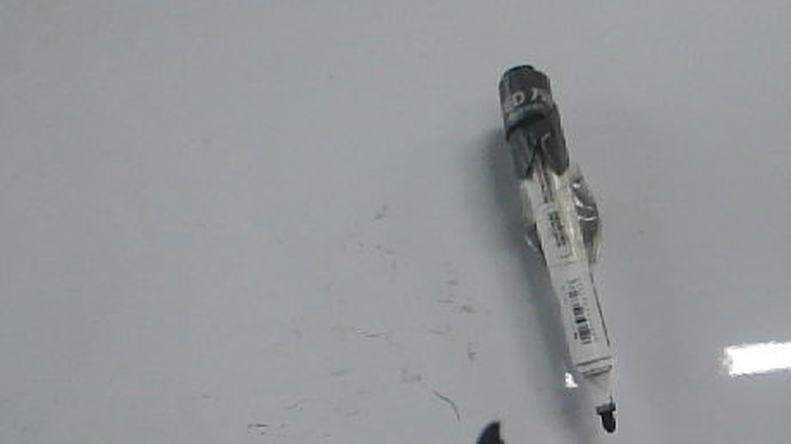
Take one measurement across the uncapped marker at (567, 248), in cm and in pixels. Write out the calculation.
Actual size ~ 13.7 cm
Edge pixels: (527, 67), (608, 433)
Size in the image = sqrt((608 - 527)**2 + (433 - 67)**2) = 375 px
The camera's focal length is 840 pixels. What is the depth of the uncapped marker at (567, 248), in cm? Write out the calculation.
Depth = focal length * actual size / size in the image = 840 * 13.7 / 375 = 30.7 cm
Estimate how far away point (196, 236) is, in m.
0.342
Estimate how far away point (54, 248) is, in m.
0.345
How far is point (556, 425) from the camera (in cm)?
32.4
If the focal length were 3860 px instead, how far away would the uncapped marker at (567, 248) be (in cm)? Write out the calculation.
Depth = focal length * actual size / size in the image = 3860 * 13.7 / 375 = 141.0 cm
